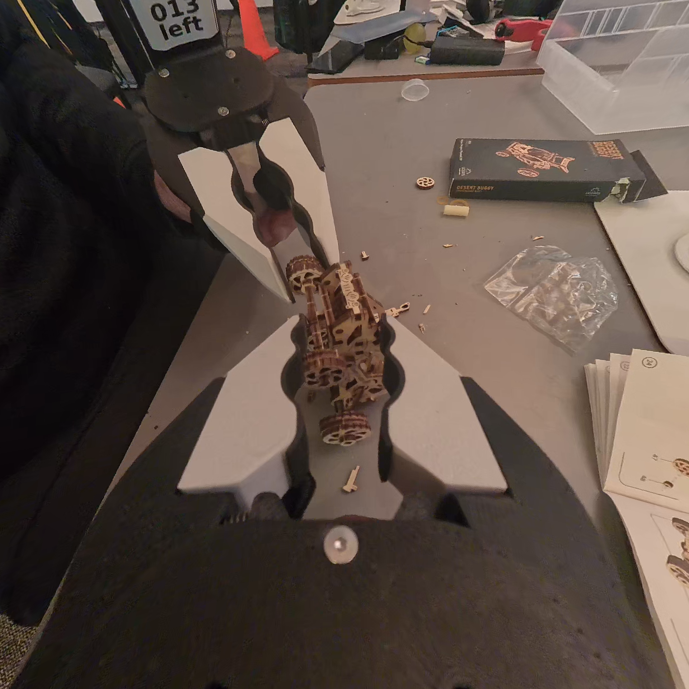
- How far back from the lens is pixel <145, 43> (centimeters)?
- 15.7 cm
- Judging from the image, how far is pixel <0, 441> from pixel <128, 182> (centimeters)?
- 22.1 cm
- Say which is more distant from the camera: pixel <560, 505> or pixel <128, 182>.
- pixel <128, 182>
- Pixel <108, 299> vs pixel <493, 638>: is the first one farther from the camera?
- yes
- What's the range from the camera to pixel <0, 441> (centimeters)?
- 19.3 cm
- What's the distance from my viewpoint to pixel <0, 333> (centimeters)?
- 18.0 cm
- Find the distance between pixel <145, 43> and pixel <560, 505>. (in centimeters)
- 26.7 cm
